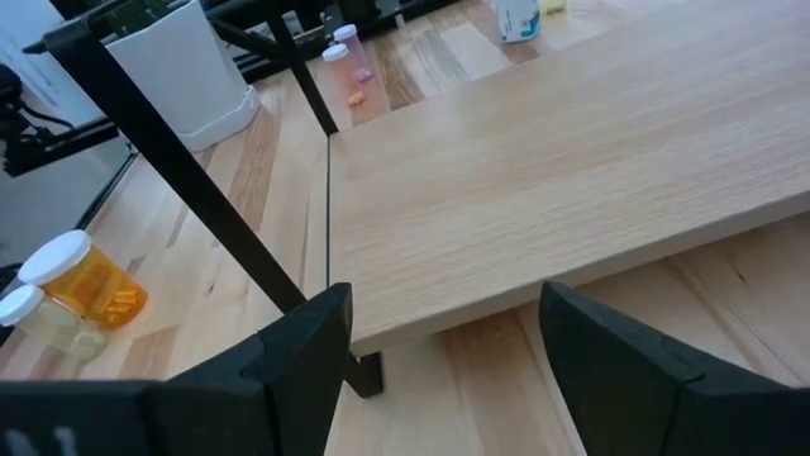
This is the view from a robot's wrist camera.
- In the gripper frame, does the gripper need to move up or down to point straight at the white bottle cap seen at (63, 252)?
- Down.
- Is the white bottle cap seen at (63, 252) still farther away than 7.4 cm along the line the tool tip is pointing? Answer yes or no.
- Yes.
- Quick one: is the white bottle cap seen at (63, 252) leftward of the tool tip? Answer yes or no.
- Yes.
